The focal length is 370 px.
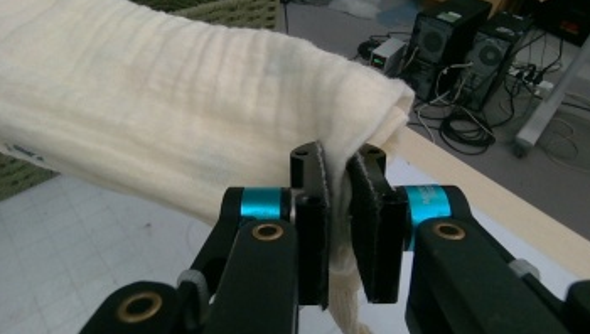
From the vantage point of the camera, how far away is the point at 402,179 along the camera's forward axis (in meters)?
0.37

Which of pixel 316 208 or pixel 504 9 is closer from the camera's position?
pixel 316 208

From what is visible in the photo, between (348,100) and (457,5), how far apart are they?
1.72 meters

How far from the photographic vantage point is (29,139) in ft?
0.42

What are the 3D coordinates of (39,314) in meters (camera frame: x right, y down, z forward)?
(-0.175, 0.101, 0.252)

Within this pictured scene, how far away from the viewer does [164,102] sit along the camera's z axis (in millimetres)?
138

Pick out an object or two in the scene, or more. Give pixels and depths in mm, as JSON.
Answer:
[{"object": "towel", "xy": [149, 102], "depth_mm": 138}]

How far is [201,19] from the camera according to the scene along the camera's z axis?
1.147 feet

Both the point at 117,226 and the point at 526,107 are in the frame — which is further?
the point at 526,107

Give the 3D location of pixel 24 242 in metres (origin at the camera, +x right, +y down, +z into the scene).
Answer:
(-0.214, 0.059, 0.290)

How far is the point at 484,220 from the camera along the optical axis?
33.7 centimetres

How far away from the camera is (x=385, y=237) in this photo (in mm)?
77

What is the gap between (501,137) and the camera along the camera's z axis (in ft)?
4.93

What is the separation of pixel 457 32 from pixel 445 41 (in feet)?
0.20

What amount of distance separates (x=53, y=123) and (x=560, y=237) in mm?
404

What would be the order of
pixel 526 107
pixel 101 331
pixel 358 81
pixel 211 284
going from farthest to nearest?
pixel 526 107
pixel 358 81
pixel 211 284
pixel 101 331

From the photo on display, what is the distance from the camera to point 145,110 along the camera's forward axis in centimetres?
13.6

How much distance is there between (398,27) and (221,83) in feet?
7.76
